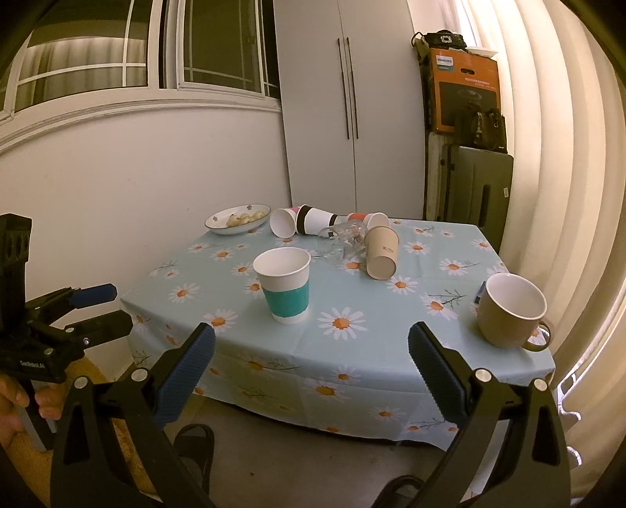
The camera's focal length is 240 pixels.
Toward which side of the frame must the beige cup at [381, 238] be moved to get to the bowl at [220, 219]? Say left or right.
left
Which way along the image's horizontal axis does the beige cup at [381, 238] need to go to meet the teal-banded paper cup at [281, 293]? Reply with left or right.
left
Can you tell whether the bowl at [220, 219] is farther from the camera or closer to it than the teal-banded paper cup at [281, 293]?
farther
Depth relative to the camera, the bowl at [220, 219] vs the beige cup at [381, 238]: closer or farther?
farther
Is the width of the beige cup at [381, 238] greater than 1 in? Write 1 for yes and 0 for no.
1
